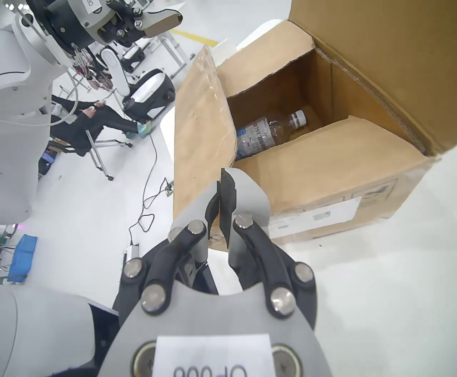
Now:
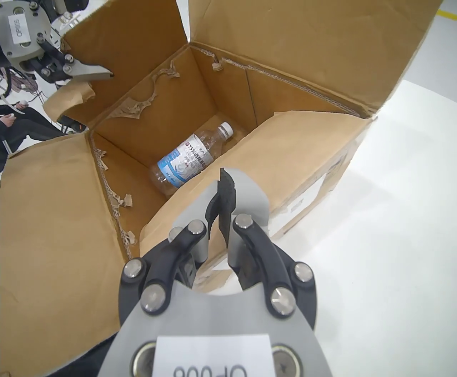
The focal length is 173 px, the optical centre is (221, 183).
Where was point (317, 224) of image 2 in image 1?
[387, 244]
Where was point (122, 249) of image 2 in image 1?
hidden
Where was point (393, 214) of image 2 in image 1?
out of view
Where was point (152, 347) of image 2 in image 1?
on the gripper
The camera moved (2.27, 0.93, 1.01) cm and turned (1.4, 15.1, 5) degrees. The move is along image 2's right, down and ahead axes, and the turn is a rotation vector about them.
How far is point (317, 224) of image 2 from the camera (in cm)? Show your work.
Match in image 1: (387, 244)
Lens distortion: too large to triangulate
Estimated depth ≈ 25.0 cm
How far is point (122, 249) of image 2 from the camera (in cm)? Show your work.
Match in image 1: hidden, so can't triangulate
Estimated depth ≈ 15.7 cm
